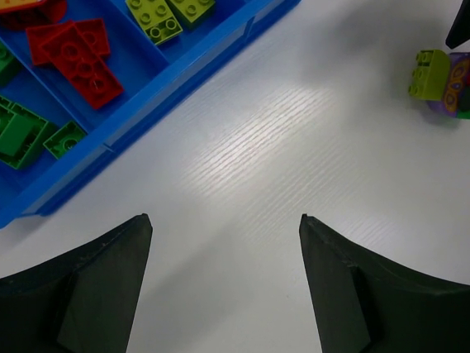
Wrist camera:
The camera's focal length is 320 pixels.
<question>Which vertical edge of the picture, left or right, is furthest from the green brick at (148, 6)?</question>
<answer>right</answer>
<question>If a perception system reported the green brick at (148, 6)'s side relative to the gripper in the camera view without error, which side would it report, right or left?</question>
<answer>left</answer>
